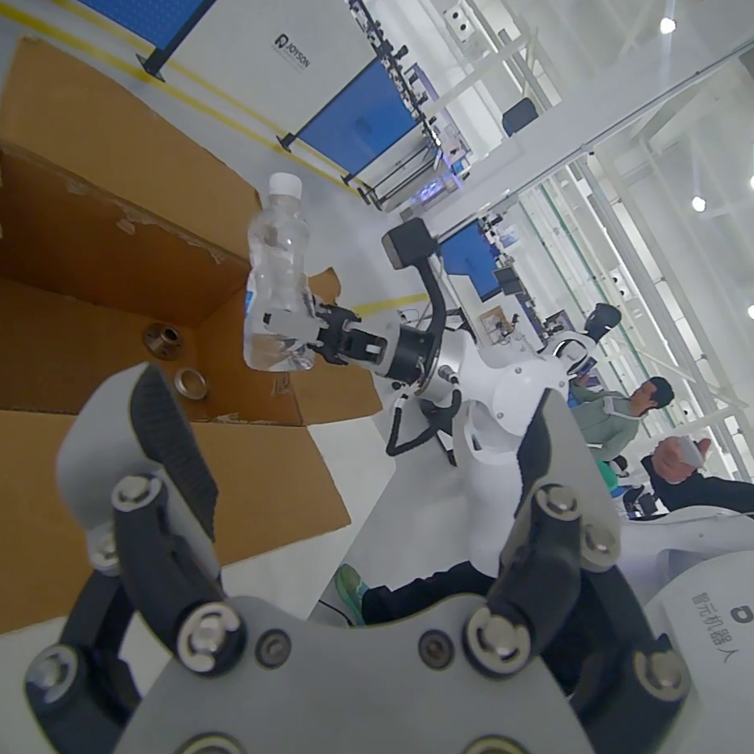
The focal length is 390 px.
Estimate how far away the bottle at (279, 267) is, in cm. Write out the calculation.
Physical span ≈ 18.2 cm
Endpoints: (278, 371), (281, 173)
Span in pixels = √((281 − 278)² + (371 − 173)²) = 198 px
Distance = focal length × physical span ÷ span in pixels = 390 × 18.2 ÷ 198 = 35.8 cm
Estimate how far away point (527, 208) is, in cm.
549.7
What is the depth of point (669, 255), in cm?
463.2
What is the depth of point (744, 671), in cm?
24.8
